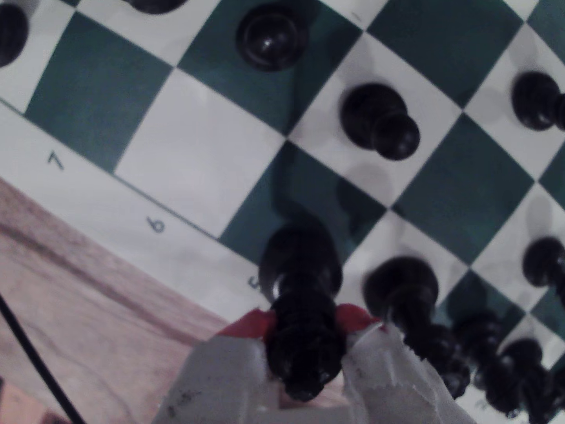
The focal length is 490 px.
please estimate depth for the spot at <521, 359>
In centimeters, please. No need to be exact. 15 cm.
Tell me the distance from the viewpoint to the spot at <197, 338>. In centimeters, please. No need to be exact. 16 cm.
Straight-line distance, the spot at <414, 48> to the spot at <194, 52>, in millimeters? 61 mm.
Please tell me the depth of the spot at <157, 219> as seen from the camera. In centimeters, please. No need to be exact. 14 cm.
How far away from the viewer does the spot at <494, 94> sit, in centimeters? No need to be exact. 13 cm.
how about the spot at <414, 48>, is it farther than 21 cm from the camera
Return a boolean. False
